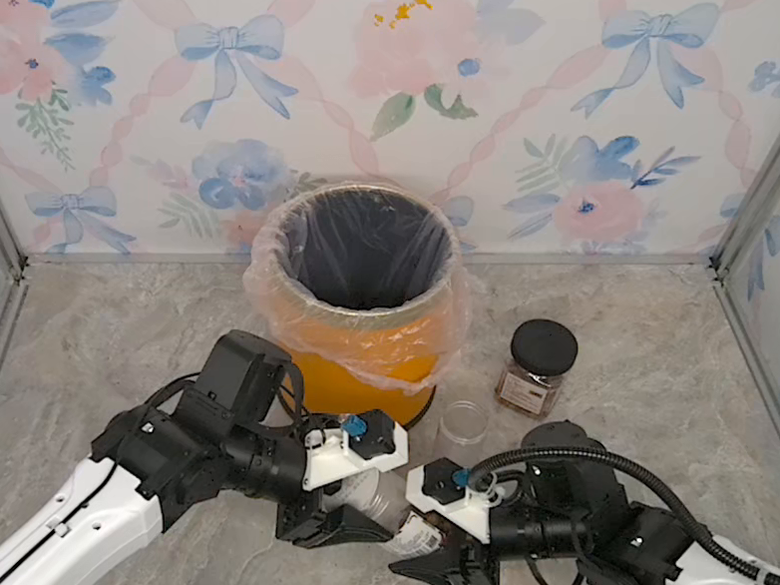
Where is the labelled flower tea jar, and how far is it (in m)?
(544, 346), 0.992 m
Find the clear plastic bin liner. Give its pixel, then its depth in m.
(334, 272), 1.029 m
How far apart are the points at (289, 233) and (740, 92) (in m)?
0.670
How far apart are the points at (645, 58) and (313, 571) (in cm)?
80.0
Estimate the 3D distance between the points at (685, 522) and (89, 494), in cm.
42.8
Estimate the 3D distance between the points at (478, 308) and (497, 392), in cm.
17.7
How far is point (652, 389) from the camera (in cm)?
107.9
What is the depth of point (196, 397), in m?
0.589
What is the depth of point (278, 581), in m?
0.901
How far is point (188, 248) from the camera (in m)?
1.242
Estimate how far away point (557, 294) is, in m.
1.193
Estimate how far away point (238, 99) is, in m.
1.049
